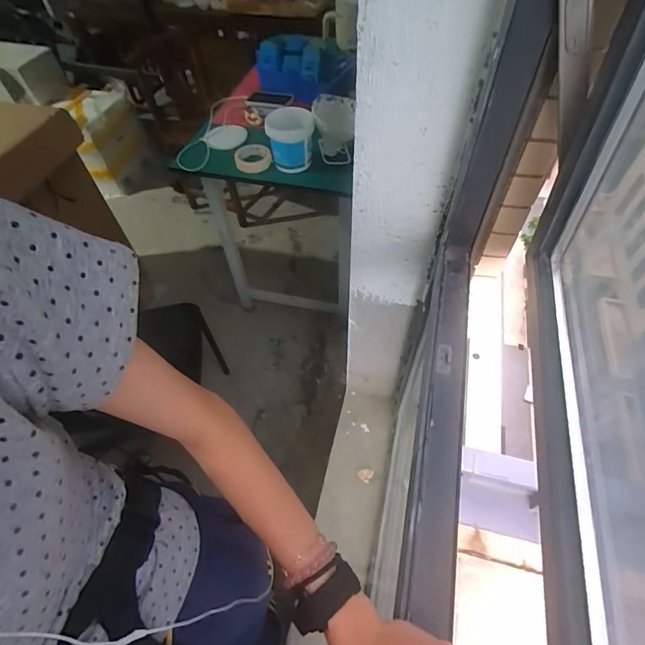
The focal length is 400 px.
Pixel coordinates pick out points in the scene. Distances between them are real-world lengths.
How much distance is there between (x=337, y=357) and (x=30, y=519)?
142.6 centimetres

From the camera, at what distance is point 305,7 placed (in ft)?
6.465

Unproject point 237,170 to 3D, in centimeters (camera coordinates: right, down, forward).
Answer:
(-25.1, -44.9, 117.1)

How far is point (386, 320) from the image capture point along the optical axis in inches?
34.15

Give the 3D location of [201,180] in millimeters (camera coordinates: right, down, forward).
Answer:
(-683, -797, 2226)

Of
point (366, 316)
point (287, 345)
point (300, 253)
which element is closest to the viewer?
point (366, 316)

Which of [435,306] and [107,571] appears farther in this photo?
[435,306]

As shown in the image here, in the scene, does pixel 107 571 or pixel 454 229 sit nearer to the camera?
pixel 107 571

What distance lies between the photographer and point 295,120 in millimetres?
1045

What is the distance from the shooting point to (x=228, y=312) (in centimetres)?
180.8

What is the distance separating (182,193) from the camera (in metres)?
2.329

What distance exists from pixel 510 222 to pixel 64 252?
0.583 meters

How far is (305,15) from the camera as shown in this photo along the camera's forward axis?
1943 millimetres

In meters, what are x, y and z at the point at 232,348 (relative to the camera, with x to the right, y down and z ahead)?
(-0.392, 0.111, 1.730)

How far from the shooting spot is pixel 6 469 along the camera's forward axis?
0.194 metres

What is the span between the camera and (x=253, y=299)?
178.1 cm

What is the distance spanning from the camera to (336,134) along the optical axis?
110.1 centimetres

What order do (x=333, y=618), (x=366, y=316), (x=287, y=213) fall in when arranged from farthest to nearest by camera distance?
(x=287, y=213) > (x=366, y=316) > (x=333, y=618)

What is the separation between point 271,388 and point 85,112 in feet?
6.372

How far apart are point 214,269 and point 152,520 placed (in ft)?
5.333

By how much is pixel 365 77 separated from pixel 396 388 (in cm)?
80.6

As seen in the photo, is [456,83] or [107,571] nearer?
[107,571]

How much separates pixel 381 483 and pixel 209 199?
183.2 cm
